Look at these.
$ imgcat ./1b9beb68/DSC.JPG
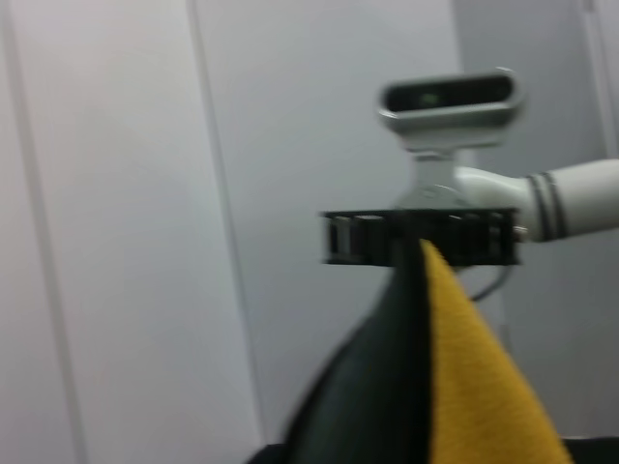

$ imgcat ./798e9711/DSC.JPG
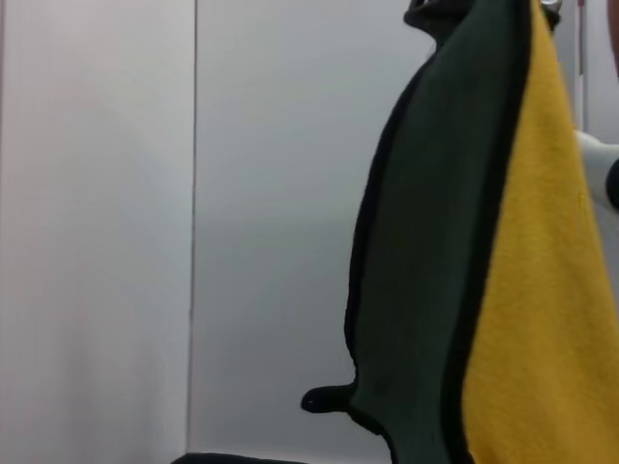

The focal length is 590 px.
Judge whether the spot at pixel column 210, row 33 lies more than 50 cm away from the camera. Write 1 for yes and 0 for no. 1
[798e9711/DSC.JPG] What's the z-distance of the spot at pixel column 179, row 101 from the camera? Roughly 82.3 cm.
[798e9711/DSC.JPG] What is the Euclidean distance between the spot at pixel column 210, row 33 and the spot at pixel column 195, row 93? Somewhere around 8.9 cm.
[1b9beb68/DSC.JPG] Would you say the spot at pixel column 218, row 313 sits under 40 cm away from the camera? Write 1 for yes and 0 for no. 0
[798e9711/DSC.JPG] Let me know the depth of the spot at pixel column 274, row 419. 85.3 cm.
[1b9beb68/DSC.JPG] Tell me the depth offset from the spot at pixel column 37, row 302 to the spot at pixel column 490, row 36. Close to 30.0 cm.
